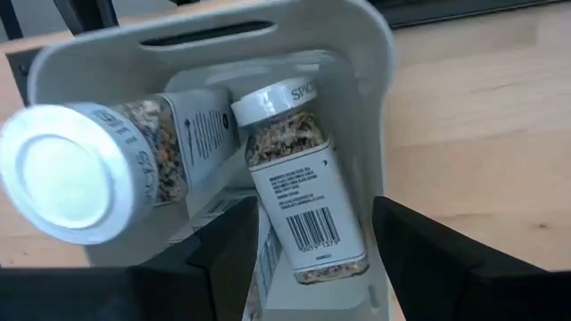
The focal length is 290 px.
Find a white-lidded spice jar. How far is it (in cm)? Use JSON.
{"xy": [292, 161], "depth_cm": 13.5}
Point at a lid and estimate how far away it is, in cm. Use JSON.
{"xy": [280, 97], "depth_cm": 13.1}
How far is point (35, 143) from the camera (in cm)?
8.1
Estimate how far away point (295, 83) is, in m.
0.131
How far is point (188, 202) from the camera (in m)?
0.203
